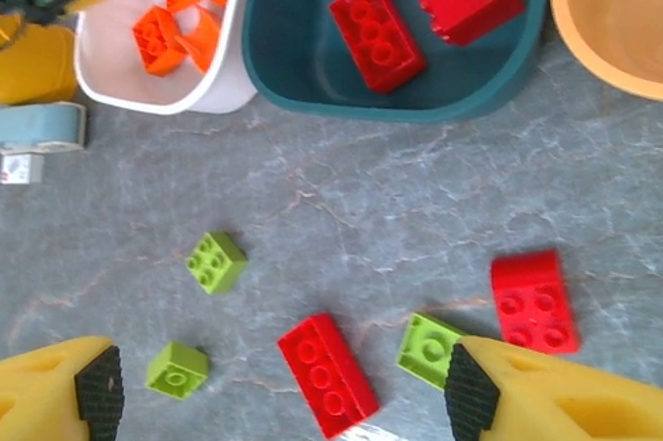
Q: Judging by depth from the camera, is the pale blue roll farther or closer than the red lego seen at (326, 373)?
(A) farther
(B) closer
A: A
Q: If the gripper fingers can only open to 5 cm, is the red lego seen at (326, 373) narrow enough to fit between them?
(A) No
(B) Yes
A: B
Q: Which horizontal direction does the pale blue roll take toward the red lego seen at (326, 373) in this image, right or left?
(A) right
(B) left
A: A
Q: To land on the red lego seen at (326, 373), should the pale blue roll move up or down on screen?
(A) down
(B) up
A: A
